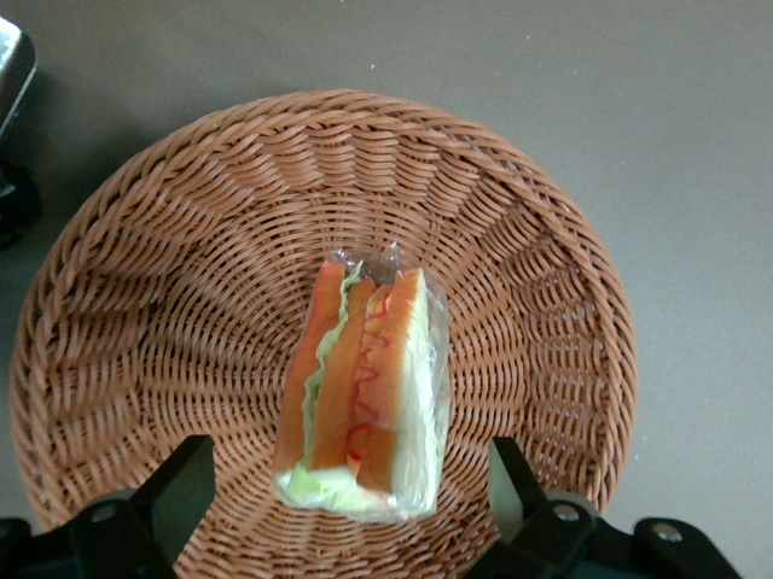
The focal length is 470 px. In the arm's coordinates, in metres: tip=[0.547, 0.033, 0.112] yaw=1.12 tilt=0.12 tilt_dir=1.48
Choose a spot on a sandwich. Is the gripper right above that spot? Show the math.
Sandwich: pixel (362, 392)
Where the gripper would land: (355, 445)
Offset right in the image ~ 0.003 m
Offset up in the image ~ 0.018 m
Image right, in the arm's axes = (cos(yaw), sin(yaw)) = (cos(1.12), sin(1.12)) = (0.436, 0.900)
Image up, in the arm's axes = (-sin(yaw), cos(yaw)) = (-0.900, 0.436)
Move = offset right * image right + offset up * image up = 0.003 * (0.436, 0.900) + 0.018 * (-0.900, 0.436) = (-0.015, 0.011) m
New position = tip + move = (0.547, 0.033) + (-0.015, 0.011) = (0.532, 0.044) m
Length of the move = sqrt((-0.015)**2 + 0.011**2) = 0.019 m
Lined up (within 0.02 m)? 0.019 < 0.02, so yes
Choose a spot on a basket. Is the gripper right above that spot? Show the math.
Basket: pixel (530, 241)
Where the gripper would land: (355, 445)
Offset right in the image ~ 0.093 m
Offset up in the image ~ 0.069 m
Image right, in the arm's axes = (cos(yaw), sin(yaw)) = (cos(1.12), sin(1.12)) = (0.436, 0.900)
Image up, in the arm's axes = (-sin(yaw), cos(yaw)) = (-0.900, 0.436)
Move = offset right * image right + offset up * image up = 0.093 * (0.436, 0.900) + 0.069 * (-0.900, 0.436) = (-0.022, 0.114) m
New position = tip + move = (0.547, 0.033) + (-0.022, 0.114) = (0.525, 0.147) m
Length of the move = sqrt((-0.022)**2 + 0.114**2) = 0.116 m
Lined up (within 0.02 m)? 0.116 >= 0.02, so no
